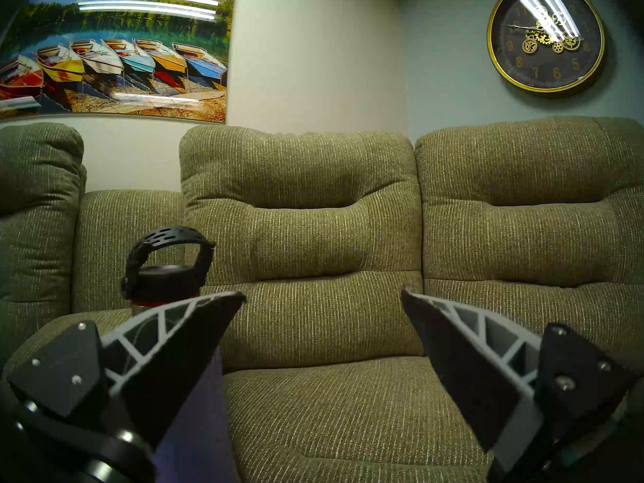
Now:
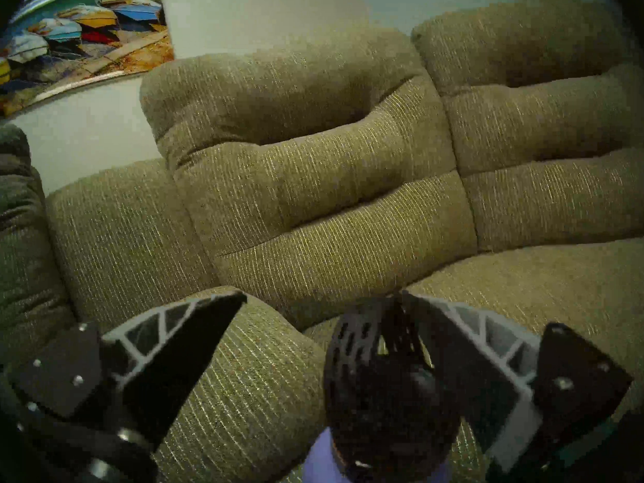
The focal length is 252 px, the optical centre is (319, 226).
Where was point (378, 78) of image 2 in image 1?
[367, 177]
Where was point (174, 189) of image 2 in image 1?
[179, 221]
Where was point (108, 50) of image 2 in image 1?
[173, 93]
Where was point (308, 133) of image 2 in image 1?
[297, 207]
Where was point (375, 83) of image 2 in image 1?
[363, 180]
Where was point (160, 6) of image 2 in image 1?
[225, 69]
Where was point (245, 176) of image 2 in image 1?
[230, 228]
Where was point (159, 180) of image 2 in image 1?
[172, 211]
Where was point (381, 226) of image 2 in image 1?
[327, 302]
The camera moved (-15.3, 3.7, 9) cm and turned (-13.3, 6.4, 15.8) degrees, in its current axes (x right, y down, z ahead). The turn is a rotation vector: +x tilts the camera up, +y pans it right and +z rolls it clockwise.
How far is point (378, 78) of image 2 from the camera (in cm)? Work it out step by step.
In image 1: (367, 177)
Lens distortion: too large to triangulate
Estimated depth ≈ 59.2 cm
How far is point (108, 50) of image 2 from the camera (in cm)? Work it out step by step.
In image 1: (173, 93)
Lens distortion: too large to triangulate
Estimated depth ≈ 65.1 cm
